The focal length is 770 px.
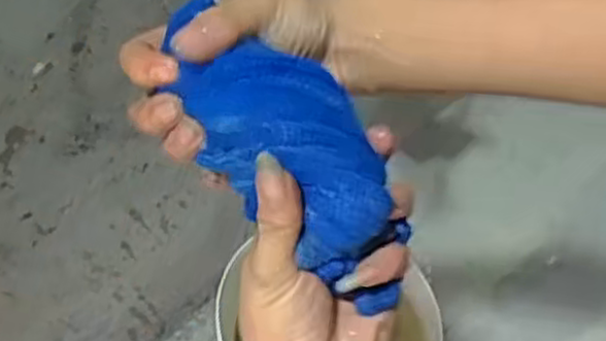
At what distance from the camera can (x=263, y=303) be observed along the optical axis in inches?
13.96

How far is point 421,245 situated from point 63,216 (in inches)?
29.33

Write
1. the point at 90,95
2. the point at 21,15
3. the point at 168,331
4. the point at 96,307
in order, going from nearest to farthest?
1. the point at 21,15
2. the point at 90,95
3. the point at 96,307
4. the point at 168,331

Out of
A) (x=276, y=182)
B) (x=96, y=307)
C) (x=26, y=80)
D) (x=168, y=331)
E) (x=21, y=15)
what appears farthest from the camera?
(x=168, y=331)

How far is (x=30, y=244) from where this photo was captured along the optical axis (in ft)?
2.63

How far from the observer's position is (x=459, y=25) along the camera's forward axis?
1.385ft

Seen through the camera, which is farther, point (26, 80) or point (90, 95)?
point (90, 95)

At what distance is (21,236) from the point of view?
783 mm

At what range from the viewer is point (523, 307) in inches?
54.01

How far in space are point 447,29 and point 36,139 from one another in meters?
0.41

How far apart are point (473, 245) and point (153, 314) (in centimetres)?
58.6

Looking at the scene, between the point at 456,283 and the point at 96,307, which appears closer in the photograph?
the point at 96,307

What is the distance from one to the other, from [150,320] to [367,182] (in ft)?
2.95

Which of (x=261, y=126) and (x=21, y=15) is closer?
(x=261, y=126)

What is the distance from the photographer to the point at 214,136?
374 mm

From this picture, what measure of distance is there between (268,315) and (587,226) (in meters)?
1.17

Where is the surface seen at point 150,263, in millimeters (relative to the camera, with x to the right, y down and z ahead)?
(-207, 126, 1052)

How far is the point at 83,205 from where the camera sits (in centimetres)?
82.6

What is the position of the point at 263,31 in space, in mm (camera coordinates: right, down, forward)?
(-20, -70, 387)

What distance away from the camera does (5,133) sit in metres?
0.64

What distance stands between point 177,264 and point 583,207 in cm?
74.3

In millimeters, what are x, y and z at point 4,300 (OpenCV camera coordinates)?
(-331, 144, 852)

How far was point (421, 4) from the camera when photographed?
1.387 feet
